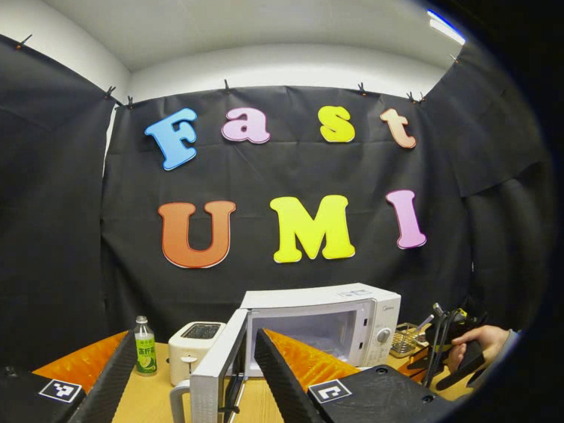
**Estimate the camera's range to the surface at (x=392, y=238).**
0.910 metres

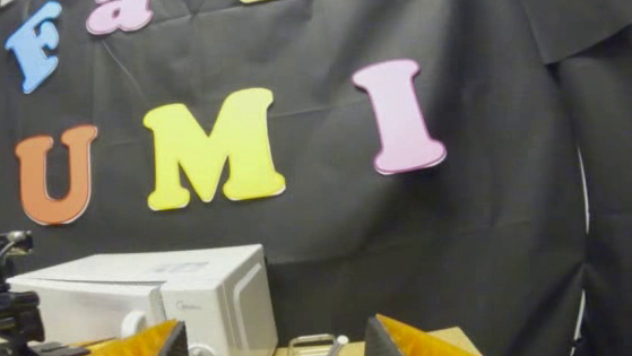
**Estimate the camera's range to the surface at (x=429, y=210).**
0.775 metres

